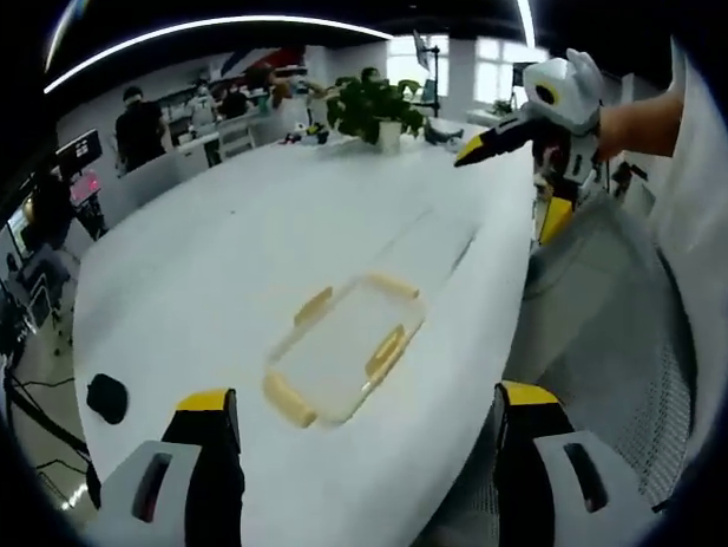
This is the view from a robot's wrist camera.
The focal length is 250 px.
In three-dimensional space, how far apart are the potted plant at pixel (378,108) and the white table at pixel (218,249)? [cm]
64.4 cm
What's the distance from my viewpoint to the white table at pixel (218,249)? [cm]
41.8 cm
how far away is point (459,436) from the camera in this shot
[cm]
18.1 cm
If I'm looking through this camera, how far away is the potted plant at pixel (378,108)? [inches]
26.9 in
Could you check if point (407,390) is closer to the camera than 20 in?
yes
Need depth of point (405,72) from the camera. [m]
3.940 m
